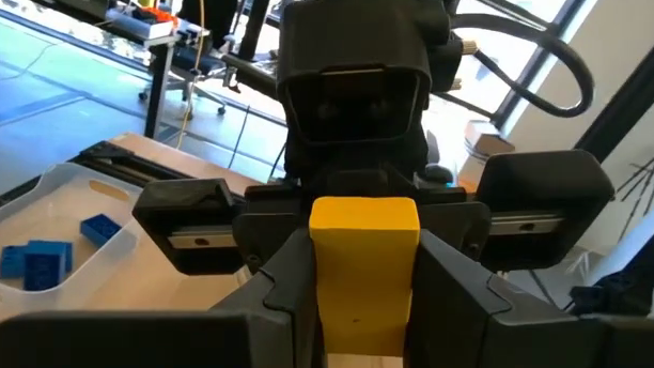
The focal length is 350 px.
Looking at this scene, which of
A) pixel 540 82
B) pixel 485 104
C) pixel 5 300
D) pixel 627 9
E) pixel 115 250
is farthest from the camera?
pixel 485 104

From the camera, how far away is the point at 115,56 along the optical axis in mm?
3200

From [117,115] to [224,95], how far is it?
3.298 ft

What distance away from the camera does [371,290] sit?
94 millimetres

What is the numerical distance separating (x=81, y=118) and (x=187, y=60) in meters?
0.811

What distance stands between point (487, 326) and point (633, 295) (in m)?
0.786

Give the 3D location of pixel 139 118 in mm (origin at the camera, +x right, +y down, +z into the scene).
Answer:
(-1425, -499, 2619)

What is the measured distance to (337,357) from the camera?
1.561ft

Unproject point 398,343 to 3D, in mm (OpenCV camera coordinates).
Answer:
(22, 49, 105)

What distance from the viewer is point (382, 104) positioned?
13.7cm

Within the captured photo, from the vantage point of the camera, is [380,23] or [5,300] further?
[5,300]

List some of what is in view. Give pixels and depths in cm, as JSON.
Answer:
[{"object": "yellow block", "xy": [366, 255], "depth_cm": 8.9}]

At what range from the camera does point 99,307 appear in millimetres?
414

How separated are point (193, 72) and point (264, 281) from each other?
272.6cm

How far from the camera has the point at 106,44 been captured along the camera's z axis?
124.84 inches

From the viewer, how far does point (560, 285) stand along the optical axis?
2799mm

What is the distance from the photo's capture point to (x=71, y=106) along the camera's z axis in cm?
241.2

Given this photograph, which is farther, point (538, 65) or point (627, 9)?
point (538, 65)
